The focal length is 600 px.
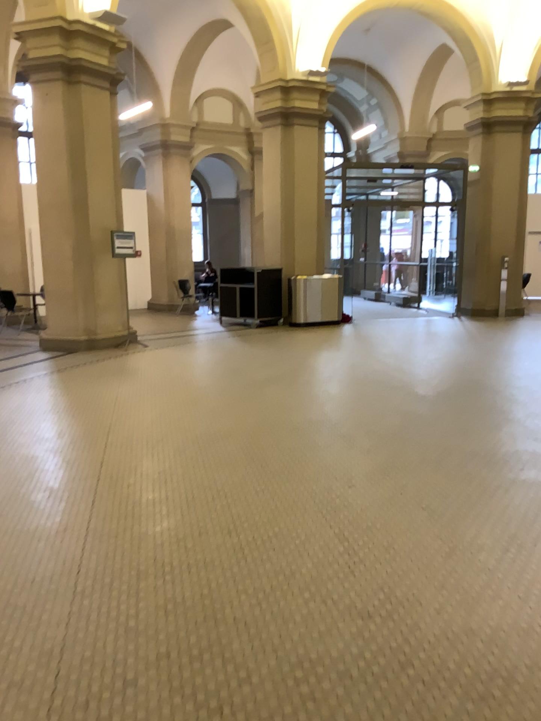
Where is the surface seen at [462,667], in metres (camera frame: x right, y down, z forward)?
(0.69, 1.12, 2.15)

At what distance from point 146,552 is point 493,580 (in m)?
1.66

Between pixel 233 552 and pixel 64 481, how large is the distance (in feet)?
4.89

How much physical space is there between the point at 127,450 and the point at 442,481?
7.47 ft

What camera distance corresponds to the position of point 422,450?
4418 millimetres

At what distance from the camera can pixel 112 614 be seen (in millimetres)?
2490

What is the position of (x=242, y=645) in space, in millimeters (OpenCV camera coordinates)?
(-112, 1097, 2281)

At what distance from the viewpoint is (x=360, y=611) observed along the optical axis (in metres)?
2.49

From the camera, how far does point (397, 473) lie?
4004 millimetres

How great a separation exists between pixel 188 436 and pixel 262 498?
1.34 metres

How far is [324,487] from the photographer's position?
378 centimetres

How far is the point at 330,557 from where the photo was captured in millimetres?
2922

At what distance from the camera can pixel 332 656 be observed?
2213mm

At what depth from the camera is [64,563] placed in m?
2.90

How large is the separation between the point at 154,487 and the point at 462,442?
2348 millimetres

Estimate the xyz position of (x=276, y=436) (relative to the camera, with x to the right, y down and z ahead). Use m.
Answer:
(0.04, 0.63, 4.79)

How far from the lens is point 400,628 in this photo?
7.81 ft
